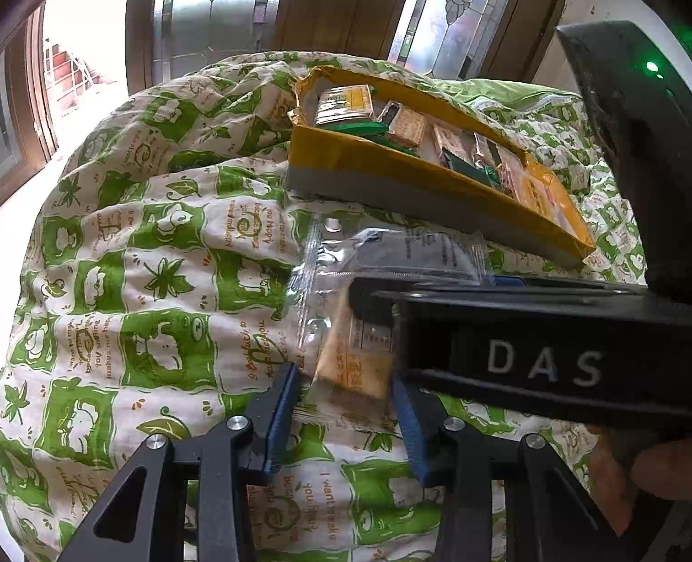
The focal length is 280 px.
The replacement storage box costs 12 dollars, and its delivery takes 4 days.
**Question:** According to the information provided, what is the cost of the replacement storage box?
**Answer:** The replacement storage box costs 12 dollars.

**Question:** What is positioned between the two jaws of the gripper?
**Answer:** A clear plastic packet with tan contents is positioned between the jaws.

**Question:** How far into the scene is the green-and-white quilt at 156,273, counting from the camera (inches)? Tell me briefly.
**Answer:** From the viewpoint of this photo, the green-and-white quilt at 156,273 is 4.5 inches away.

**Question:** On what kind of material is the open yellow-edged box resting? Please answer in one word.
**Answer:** Fabric

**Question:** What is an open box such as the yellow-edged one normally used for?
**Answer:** It is normally used for holding and storing small items together.

